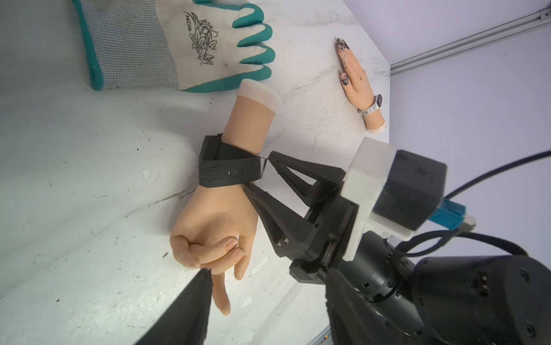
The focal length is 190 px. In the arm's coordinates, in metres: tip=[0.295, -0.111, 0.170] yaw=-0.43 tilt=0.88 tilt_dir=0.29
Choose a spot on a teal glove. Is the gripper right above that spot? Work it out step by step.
Teal glove: pixel (190, 46)
Going straight down, the gripper lands at: (180, 230)
Gap right in the picture ≈ 0.006 m
Gap up in the picture ≈ 0.184 m
Picture right, in the arm's axes = (cos(yaw), sin(yaw)) = (cos(-0.43), sin(-0.43)) = (0.909, -0.417)
Picture up, in the arm's axes = (-sin(yaw), cos(yaw)) = (0.417, 0.909)
Move = gap right · picture right + gap up · picture up = 0.006 · (0.909, -0.417) + 0.184 · (0.417, 0.909) = (0.082, 0.165) m
New position = tip + move = (0.295, -0.111) + (0.082, 0.165) = (0.377, 0.054) m
Distance to move = √(0.082² + 0.165²) = 0.184 m
Lined up (within 0.02 m)? 0.184 ≥ 0.02, so no
